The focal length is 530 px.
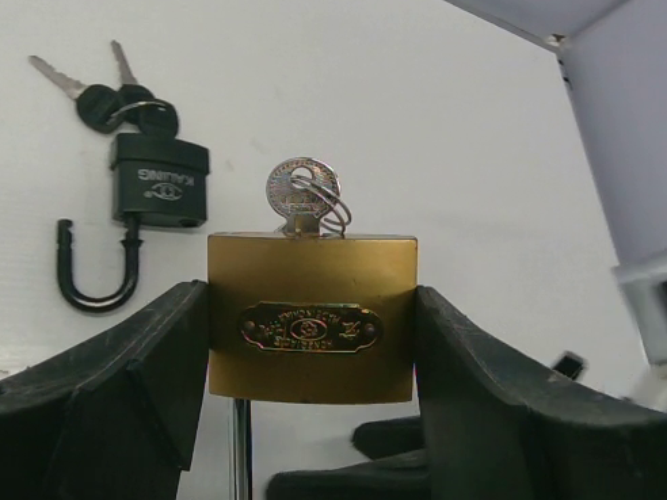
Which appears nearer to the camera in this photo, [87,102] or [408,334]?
[408,334]

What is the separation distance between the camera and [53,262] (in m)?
0.28

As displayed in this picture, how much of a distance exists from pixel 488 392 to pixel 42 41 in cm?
34.3

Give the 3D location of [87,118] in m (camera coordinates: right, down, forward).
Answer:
(-0.145, -0.077, 0.307)

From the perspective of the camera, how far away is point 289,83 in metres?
0.41

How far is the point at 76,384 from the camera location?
0.08 metres

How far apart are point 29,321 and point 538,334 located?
1.331 feet

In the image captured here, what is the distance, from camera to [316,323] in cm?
13.9

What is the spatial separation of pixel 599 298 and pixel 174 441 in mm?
547

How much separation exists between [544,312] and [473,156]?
0.16 metres

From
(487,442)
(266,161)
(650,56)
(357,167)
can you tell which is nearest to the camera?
(487,442)

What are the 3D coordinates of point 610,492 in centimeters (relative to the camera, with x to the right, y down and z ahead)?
(2.5, 2.2, 4.9)

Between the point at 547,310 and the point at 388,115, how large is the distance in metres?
0.23

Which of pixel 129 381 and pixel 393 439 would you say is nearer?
pixel 129 381

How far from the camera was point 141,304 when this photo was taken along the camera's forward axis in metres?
0.30

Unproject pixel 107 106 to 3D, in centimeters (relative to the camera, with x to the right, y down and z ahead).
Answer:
(-13.5, -8.6, 31.2)

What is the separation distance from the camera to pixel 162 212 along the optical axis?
0.30 metres

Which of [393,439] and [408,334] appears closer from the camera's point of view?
[408,334]

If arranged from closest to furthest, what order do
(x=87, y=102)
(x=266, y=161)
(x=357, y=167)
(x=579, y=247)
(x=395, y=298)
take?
(x=395, y=298)
(x=87, y=102)
(x=266, y=161)
(x=357, y=167)
(x=579, y=247)

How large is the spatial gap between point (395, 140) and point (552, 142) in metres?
0.25

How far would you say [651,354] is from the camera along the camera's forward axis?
17.8cm

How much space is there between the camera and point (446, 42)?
557 millimetres

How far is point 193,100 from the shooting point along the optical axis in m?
0.36
